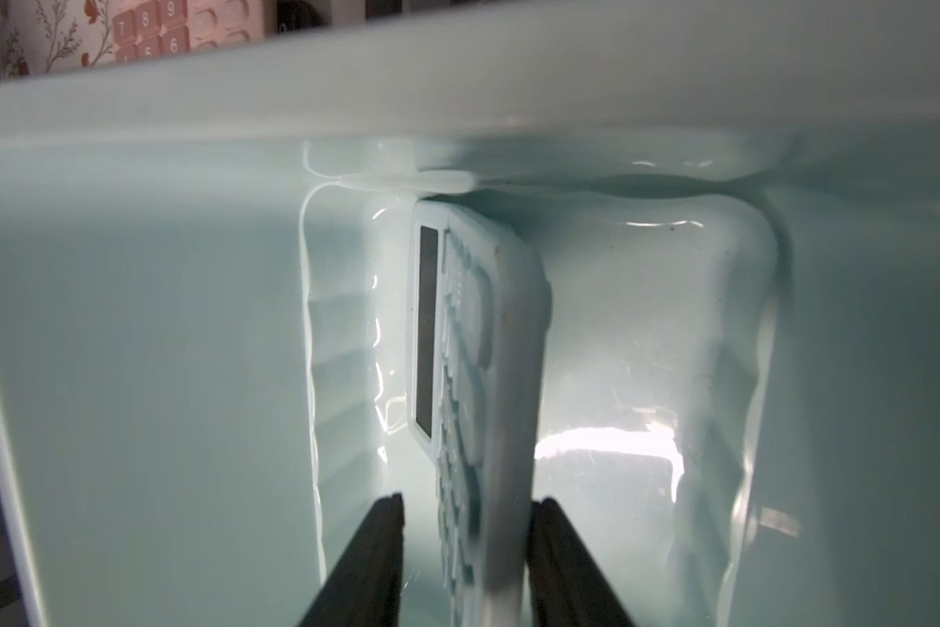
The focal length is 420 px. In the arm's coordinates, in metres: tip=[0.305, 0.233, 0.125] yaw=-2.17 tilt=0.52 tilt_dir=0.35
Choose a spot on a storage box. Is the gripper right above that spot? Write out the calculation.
Storage box: at (147, 335)
Spot straight below the gripper: (471, 520)
Gap right in the picture ~ -0.115 m
Gap up in the picture ~ 0.025 m
Picture right, in the arm's axes = (cos(yaw), sin(yaw)) = (cos(-2.17), sin(-2.17)) = (-0.564, -0.826)
Picture up, in the arm's axes = (-sin(yaw), cos(yaw)) = (0.826, -0.564)
Move = gap right * picture right + gap up * picture up = -0.115 * (-0.564, -0.826) + 0.025 * (0.826, -0.564) = (0.086, 0.081) m
Goal = tip + move = (0.305, 0.233) + (0.086, 0.081) = (0.391, 0.314) m
Length of the move = sqrt(0.086**2 + 0.081**2) = 0.118 m
Lined up (within 0.02 m)? 0.118 >= 0.02, so no
